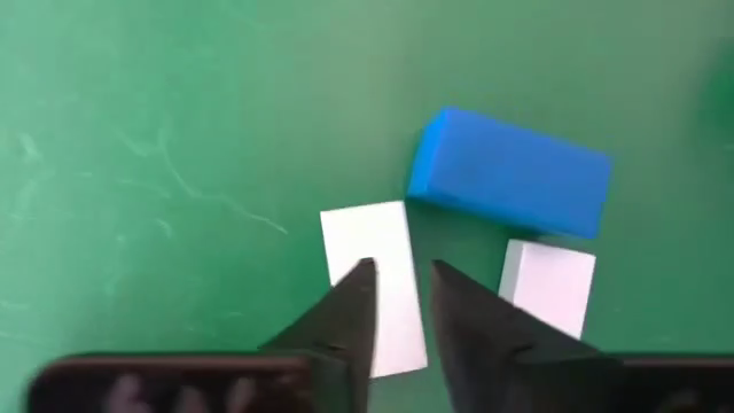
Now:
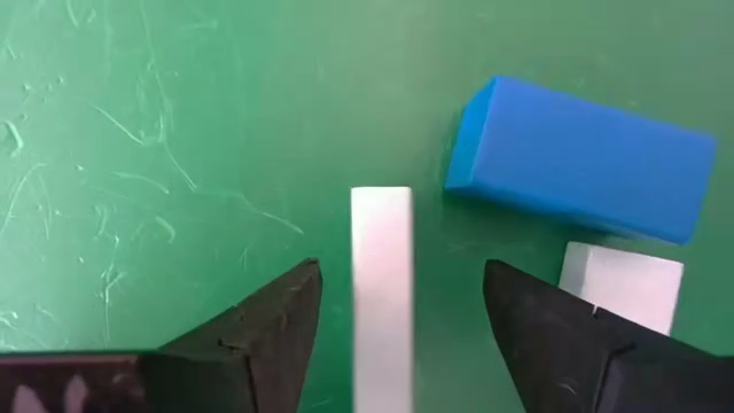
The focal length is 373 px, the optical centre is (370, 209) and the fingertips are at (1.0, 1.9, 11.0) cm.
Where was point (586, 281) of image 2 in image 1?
[521, 270]
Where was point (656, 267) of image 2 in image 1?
[575, 259]
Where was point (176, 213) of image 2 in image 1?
[173, 215]
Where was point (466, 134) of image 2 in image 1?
[424, 151]
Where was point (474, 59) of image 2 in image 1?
[431, 88]
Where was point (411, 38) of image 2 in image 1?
[378, 69]
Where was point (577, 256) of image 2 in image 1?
[515, 251]
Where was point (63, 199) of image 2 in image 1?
[71, 202]
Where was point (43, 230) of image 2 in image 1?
[50, 229]
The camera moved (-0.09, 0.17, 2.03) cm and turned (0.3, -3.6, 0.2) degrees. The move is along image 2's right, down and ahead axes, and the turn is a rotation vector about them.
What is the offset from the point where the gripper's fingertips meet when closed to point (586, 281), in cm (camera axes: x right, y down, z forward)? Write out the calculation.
Same point in image 1: (521, 270)
Lens distortion: small
Corrected for the turn = (521, 270) rotated by (-0.3, 3.6, -0.2) degrees = (549, 273)
Shift in x = 549 - 586 = -37 px
Pixels from centre = 549 - 370 = 179 px
Depth = (focal length * move right - pixels from centre * move ahead) / shift = (373 * (-0.09) - 179 * 2.03) / (-37) = (-33.57 - 363.37) / (-37) = -396.94 / (-37) = 10.7 cm
Right of the camera = (x - centre x) * depth / focal length = (586 - 370) * 10.7 / 373 = 6.2 cm
Down from the camera = (y - centre y) * depth / focal length = (281 - 209) * 10.7 / 373 = 2.1 cm
Offset = (right, down, depth) - fingertips = (6.2, 2.1, 10.7) - (1.0, 1.9, 11.0) = (5.2, 0.2, -0.3) cm
If I closed now, would that point be between the fingertips? no
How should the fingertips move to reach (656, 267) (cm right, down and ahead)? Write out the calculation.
Same point in image 1: (575, 259)
Lens distortion: small
Corrected for the turn = (575, 259) rotated by (-0.3, 3.6, -0.2) degrees = (607, 262)
Shift in x = 607 - 656 = -49 px
Pixels from centre = 607 - 370 = 237 px
Depth = (focal length * move right - pixels from centre * move ahead) / shift = (373 * (-0.09) - 237 * 2.03) / (-49) = (-33.57 - 481.11) / (-49) = -514.68 / (-49) = 10.5 cm
Right of the camera ≈ 8.2 cm
Down from the camera ≈ 1.7 cm
Offset = (right, down, depth) - fingertips = (8.2, 1.7, 10.5) - (1.0, 1.9, 11.0) = (7.2, -0.2, -0.5) cm
If I closed now, would that point be between the fingertips? no
